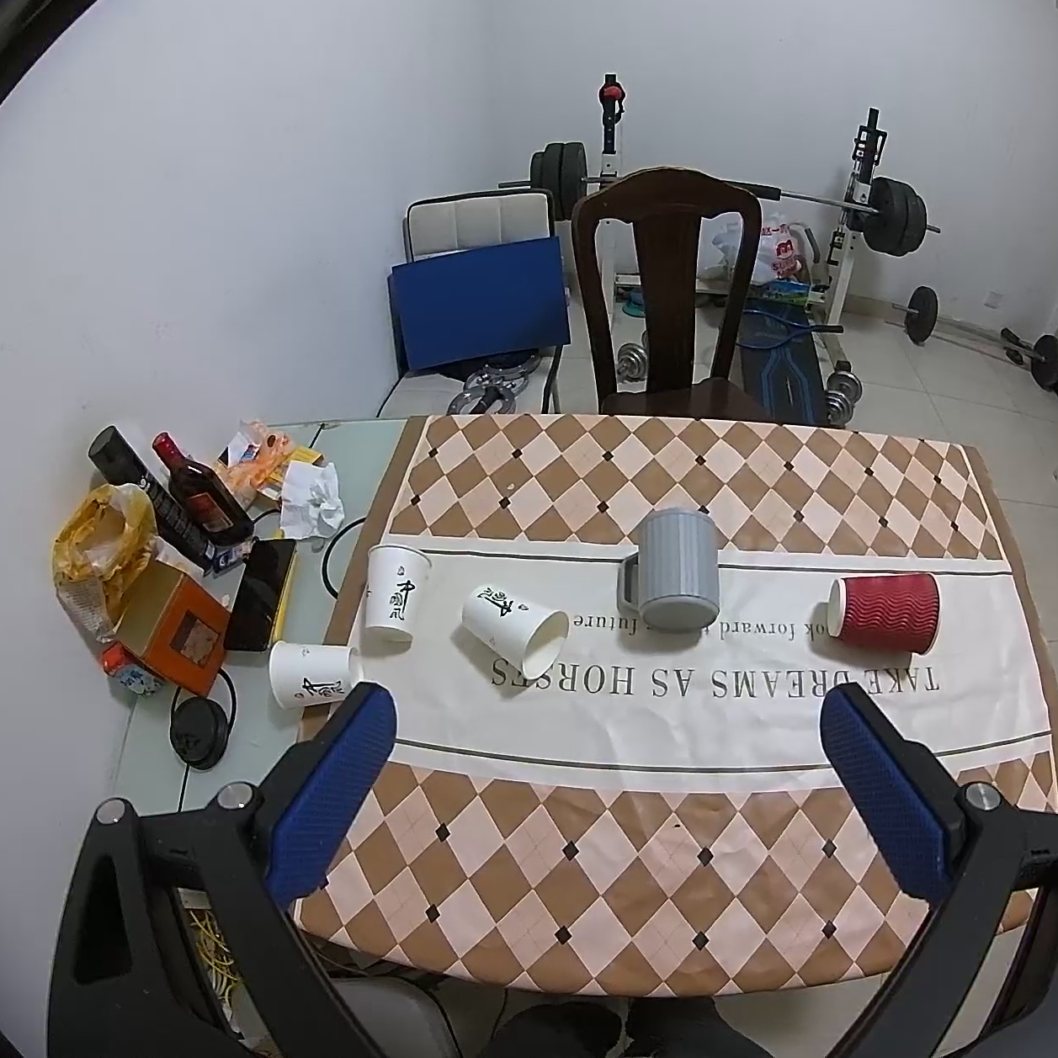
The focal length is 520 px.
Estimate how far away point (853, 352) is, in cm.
210.0
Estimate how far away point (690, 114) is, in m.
1.630
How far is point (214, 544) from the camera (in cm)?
60.5
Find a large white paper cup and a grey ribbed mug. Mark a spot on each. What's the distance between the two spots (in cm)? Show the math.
Large white paper cup: pixel (304, 672), depth ~ 45.6 cm
Grey ribbed mug: pixel (668, 581), depth ~ 50.5 cm
Difference across the image ~ 38.6 cm
Depth difference = 50.5 - 45.6 = 4.9 cm
Total distance = sqrt(difference across the image**2 + depth difference**2) = sqrt(38.6**2 + 4.9**2) = 38.9 cm
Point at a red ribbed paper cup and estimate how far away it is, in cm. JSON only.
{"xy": [874, 611], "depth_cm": 47.7}
